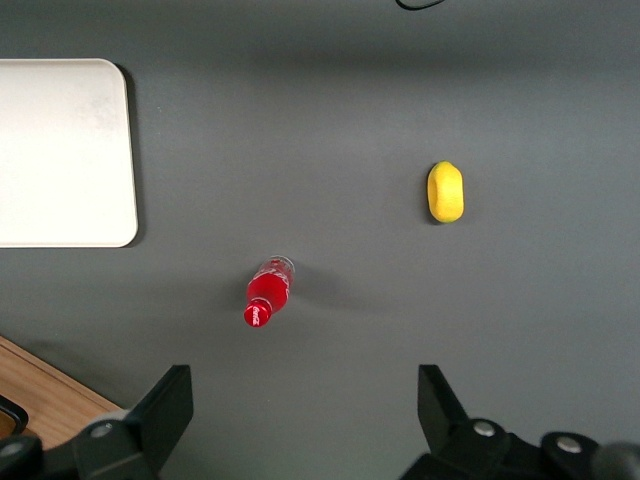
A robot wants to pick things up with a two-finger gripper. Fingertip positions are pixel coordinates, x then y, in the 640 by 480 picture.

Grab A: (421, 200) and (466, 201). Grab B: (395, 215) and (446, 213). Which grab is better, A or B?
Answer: A

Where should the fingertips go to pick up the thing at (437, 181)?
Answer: [[414, 194], [471, 190]]

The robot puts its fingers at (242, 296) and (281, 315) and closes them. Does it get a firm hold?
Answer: Yes

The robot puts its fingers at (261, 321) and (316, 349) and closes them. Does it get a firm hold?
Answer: No

